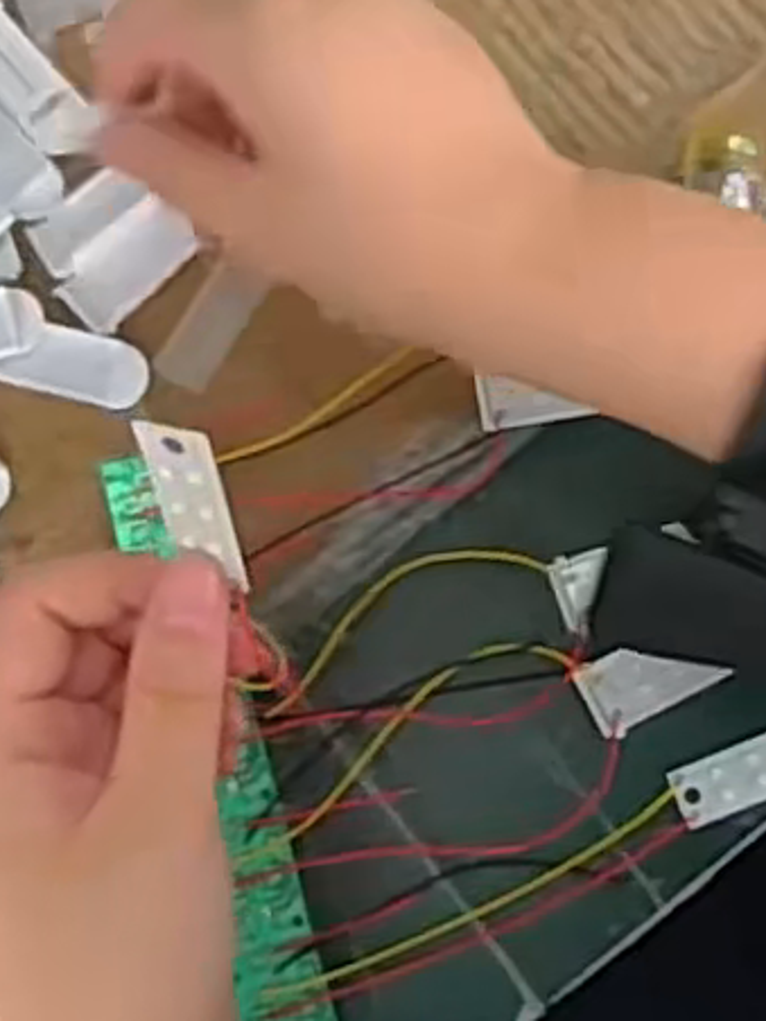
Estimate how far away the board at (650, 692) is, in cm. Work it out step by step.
Edges: (603, 736), (726, 667)
Real span ≈ 3.9 cm
Span in the image = √((726 − 603)² + (736 − 667)²) = 141 px
Focal length ≈ 1420 px
Depth = focal length × real span ÷ span in the image = 1420 × 3.9 ÷ 141 = 39.3 cm
